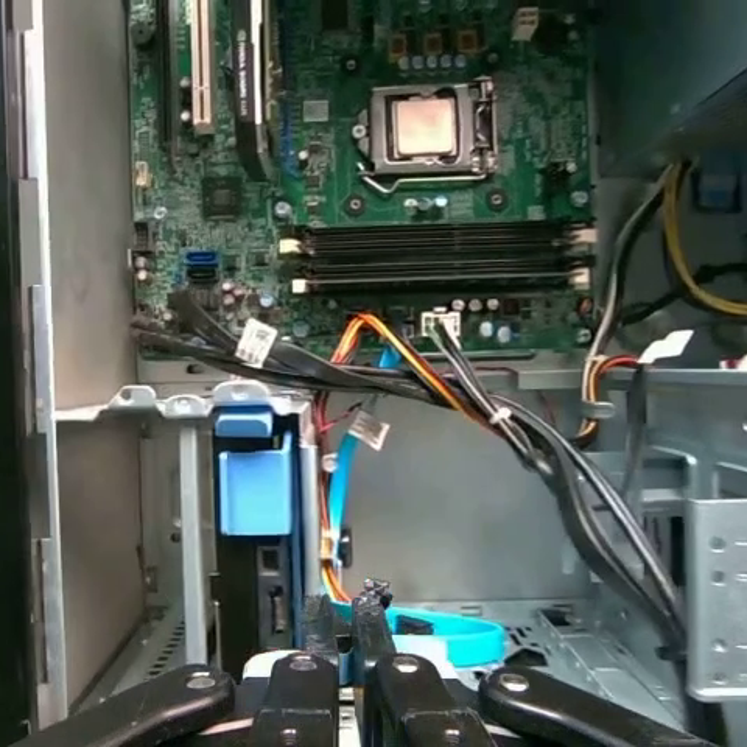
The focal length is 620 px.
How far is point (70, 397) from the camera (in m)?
0.25
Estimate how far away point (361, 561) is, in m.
0.35
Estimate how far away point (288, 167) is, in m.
0.32
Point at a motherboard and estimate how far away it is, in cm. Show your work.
Position in the image: (344, 156)
Edges: (133, 177), (590, 177)
Size in pixels = 590 - 133 = 457 px
True size ≈ 24.3 cm
Depth = focal length × true size / size in pixels = 620 × 24.3 / 457 = 33.0 cm
